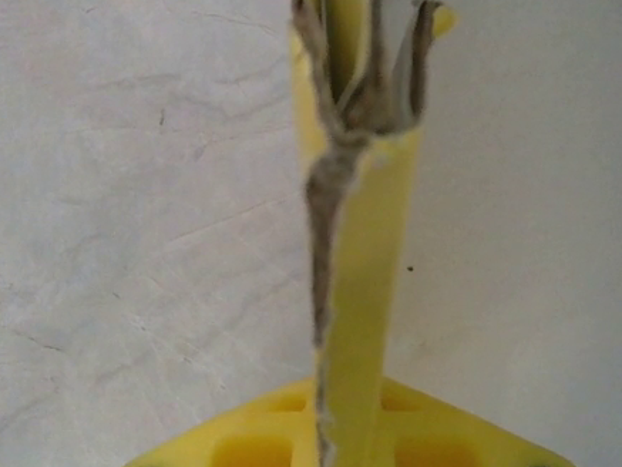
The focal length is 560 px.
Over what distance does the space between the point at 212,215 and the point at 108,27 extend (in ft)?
0.610

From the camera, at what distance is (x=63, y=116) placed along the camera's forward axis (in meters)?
0.370

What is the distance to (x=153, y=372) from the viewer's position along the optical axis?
0.275 metres

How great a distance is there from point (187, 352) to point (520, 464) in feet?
0.739

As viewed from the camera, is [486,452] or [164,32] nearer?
[486,452]

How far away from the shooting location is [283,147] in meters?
0.295

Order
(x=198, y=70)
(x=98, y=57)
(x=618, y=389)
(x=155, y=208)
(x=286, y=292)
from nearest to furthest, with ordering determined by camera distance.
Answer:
(x=618, y=389) → (x=286, y=292) → (x=155, y=208) → (x=198, y=70) → (x=98, y=57)

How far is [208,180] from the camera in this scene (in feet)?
1.001

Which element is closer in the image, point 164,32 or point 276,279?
point 276,279

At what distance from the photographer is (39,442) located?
0.285m

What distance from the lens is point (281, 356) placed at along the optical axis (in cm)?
25.4

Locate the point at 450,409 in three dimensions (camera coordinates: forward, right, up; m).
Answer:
(0.079, 0.020, -0.025)

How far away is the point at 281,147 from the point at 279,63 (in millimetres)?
57

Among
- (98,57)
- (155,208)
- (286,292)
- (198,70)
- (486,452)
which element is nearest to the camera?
(486,452)

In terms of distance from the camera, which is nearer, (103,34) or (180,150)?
(180,150)

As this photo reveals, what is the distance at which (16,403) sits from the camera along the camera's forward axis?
298 mm

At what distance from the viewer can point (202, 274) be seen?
285 millimetres

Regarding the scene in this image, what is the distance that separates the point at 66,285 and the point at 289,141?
0.481 feet

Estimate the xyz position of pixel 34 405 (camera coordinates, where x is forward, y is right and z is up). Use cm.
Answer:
(29.4, -13.9, -8.6)

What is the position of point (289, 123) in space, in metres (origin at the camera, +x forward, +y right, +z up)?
(0.298, -0.011, 0.059)

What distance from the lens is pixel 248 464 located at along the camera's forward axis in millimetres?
74

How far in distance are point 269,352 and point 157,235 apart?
0.095 meters

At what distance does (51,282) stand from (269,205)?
135 millimetres
